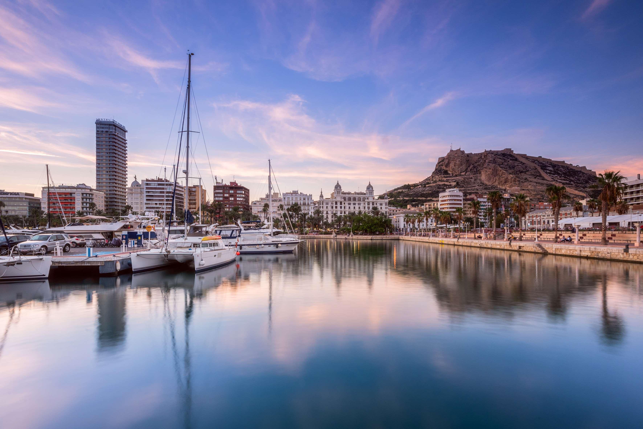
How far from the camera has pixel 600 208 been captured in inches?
3061

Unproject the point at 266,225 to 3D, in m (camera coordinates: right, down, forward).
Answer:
(-9.82, 2.03, 62.03)

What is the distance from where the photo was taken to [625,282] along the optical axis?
976 inches

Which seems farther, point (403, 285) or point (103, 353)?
point (403, 285)

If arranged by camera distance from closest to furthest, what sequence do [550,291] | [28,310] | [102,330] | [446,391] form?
[446,391], [102,330], [28,310], [550,291]

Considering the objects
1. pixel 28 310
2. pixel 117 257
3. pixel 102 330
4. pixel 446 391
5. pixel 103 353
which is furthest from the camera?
pixel 117 257

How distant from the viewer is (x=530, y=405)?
841 centimetres

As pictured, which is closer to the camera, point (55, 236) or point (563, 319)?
point (563, 319)

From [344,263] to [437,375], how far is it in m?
31.3

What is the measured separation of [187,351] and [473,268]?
30.0 meters

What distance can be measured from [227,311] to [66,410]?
935 cm

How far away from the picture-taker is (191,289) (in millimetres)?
22969

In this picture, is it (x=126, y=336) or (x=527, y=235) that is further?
(x=527, y=235)

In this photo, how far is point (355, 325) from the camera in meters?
14.8

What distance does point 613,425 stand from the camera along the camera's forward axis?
7.69 m

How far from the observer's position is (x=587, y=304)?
60.8 ft

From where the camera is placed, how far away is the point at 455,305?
1845cm

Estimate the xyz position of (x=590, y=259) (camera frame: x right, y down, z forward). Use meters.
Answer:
(31.12, 5.21, 40.47)

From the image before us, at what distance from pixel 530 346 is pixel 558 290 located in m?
12.9

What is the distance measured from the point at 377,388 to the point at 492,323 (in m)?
8.00

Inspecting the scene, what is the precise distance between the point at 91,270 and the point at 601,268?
145ft

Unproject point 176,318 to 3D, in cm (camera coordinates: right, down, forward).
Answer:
(-668, 480, 1614)

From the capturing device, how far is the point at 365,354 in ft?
37.6
